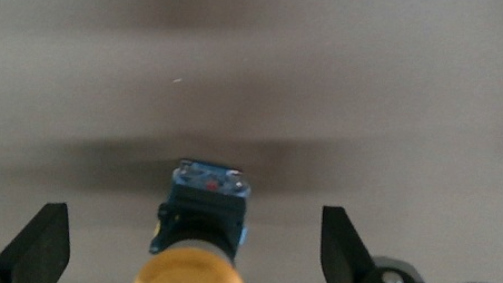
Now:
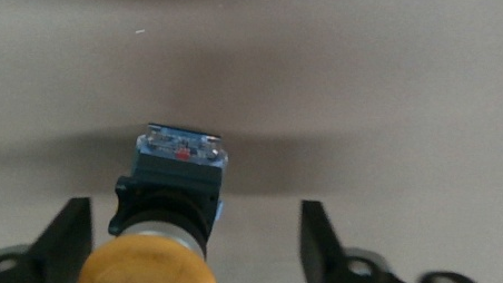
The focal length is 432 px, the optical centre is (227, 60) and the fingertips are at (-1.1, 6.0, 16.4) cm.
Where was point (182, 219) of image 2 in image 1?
[215, 238]
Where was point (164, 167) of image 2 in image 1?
[196, 196]
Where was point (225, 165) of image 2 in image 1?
[247, 195]
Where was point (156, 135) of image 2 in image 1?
[188, 169]
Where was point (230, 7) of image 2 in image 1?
[246, 41]
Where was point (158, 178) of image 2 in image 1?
[192, 205]
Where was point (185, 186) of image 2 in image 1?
[215, 213]
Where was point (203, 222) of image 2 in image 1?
[231, 242]
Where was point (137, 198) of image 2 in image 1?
[176, 222]
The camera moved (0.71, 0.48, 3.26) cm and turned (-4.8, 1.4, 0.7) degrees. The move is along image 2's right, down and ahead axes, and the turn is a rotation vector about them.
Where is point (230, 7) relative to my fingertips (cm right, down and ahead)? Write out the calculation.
In image 1: (246, 41)
Lens distortion: small
With the camera's turn undone = (246, 41) rotated by (4.8, -1.4, -0.7) degrees = (235, 4)
Shift in x = 235 - 230 = 5 px, too small to triangulate
Depth by eye ~ 17.1 cm
Right of the camera = (x - centre x) * depth / focal length = (230 - 227) * 17.1 / 432 = 0.1 cm
Down from the camera = (y - centre y) * depth / focal length = (7 - 60) * 17.1 / 432 = -2.1 cm
Offset = (right, down, depth) - fingertips = (0.1, -2.1, 17.1) - (-1.1, 6.0, 16.4) = (1.2, -8.1, 0.7) cm
Would the fingertips close on that exact spot? no
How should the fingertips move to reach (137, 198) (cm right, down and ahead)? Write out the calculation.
In image 1: (176, 222)
Lens distortion: small
With the camera's turn undone = (176, 222) rotated by (4.8, -1.4, -0.7) degrees = (169, 183)
Shift in x = 169 - 137 = 32 px
Pixels from centre = 169 - 227 = -58 px
Depth = (focal length * move right - pixels from centre * move ahead) / shift = (432 * 0.71 - (-58) * 3.26) / 32 = (306.72 - (-189.08)) / 32 = 495.8 / 32 = 15.5 cm
Right of the camera = (x - centre x) * depth / focal length = (137 - 227) * 15.5 / 432 = -3.2 cm
Down from the camera = (y - centre y) * depth / focal length = (198 - 60) * 15.5 / 432 = 5.0 cm
Offset = (right, down, depth) - fingertips = (-3.2, 5.0, 15.5) - (-1.1, 6.0, 16.4) = (-2.1, -1.0, -0.9) cm
Would the fingertips close on that exact spot? maybe
